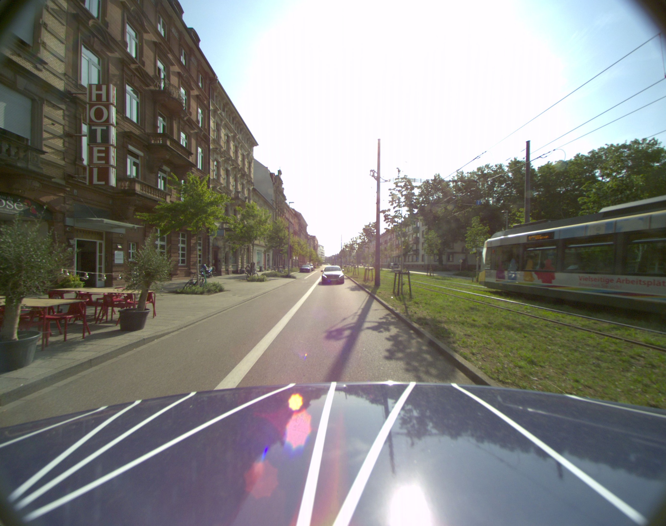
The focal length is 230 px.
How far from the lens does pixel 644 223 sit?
253 inches

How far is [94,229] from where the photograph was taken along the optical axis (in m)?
11.3

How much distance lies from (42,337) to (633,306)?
46.2 ft

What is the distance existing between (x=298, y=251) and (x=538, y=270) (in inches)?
1380

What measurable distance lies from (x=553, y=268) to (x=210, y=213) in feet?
47.2

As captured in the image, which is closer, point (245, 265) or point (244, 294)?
point (244, 294)

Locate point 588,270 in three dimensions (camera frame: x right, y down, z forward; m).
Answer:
(8.47, 0.15, 7.78)

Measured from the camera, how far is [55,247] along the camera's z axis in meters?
9.80

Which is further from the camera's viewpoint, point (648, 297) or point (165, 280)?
point (648, 297)

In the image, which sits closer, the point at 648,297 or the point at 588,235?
the point at 648,297

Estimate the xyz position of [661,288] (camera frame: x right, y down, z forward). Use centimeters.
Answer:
(845, 59, 604)

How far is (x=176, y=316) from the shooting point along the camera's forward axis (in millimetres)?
7270

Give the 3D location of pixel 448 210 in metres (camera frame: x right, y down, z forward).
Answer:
(25.88, -12.36, 52.96)

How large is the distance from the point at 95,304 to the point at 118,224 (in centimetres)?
870

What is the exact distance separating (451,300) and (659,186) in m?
53.4

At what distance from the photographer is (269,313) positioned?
805 cm

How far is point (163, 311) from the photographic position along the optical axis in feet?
25.7

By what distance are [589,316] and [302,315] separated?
377 inches

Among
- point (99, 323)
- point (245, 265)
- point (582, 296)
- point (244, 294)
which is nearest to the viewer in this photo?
point (99, 323)

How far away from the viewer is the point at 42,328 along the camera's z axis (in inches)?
165

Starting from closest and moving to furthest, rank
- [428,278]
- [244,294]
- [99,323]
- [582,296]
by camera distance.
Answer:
[99,323], [582,296], [244,294], [428,278]

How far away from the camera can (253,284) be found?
18232 mm

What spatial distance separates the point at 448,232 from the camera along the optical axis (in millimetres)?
51077
